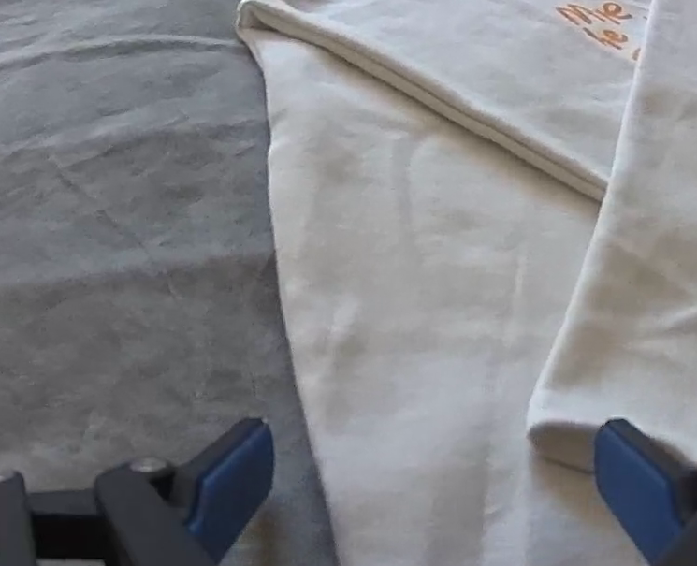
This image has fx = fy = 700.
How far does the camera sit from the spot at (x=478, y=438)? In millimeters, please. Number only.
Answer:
175
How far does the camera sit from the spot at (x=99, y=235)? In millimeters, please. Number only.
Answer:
209
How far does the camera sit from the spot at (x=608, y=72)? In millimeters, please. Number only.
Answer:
287
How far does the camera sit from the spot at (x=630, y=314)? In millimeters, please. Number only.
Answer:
201
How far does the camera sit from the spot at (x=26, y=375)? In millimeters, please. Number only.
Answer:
176
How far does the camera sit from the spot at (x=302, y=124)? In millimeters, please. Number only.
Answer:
231
